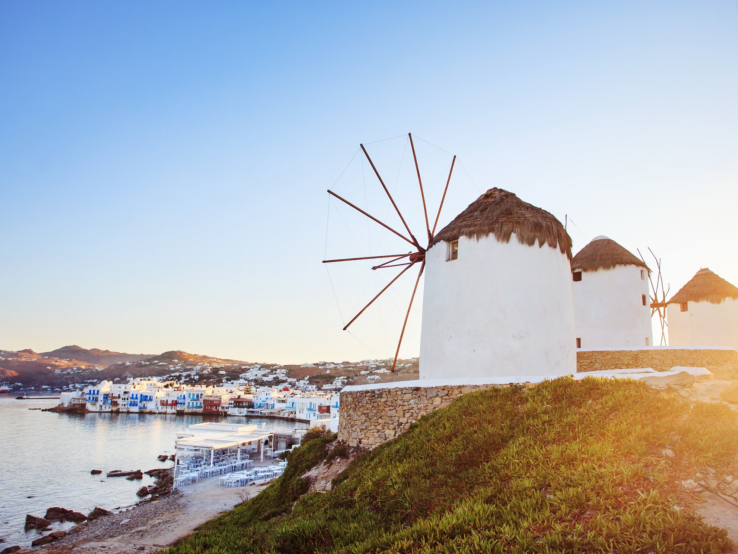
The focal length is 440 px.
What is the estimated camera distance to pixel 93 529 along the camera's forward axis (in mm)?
20610

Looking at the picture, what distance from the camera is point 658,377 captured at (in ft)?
26.2

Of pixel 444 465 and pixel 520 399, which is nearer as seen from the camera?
pixel 444 465

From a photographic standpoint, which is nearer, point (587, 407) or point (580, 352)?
point (587, 407)

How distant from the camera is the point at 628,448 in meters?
5.55

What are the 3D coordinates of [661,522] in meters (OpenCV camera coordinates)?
(2.70, 2.27, 4.13)

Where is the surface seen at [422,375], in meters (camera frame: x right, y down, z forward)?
(1.62, 3.02, 13.55)

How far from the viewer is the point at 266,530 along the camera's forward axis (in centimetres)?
739

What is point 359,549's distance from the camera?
5044mm

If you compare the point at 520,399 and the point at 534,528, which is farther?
the point at 520,399

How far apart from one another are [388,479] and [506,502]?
233cm

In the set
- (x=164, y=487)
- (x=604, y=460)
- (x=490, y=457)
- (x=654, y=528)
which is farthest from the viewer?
(x=164, y=487)

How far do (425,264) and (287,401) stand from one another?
6888cm

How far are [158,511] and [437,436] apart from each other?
20.4 meters

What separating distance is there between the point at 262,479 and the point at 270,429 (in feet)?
94.9

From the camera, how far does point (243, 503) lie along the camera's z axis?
17.9 m

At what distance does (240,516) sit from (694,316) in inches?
912

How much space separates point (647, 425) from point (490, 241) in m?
7.11

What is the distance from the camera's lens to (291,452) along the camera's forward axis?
52.7 feet

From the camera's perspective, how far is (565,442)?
19.9ft

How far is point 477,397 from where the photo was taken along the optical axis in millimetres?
8937

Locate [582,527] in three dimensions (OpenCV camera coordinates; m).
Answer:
(2.10, 2.47, 4.39)

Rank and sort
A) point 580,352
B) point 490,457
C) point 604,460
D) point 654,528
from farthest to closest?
point 580,352 > point 490,457 > point 604,460 > point 654,528
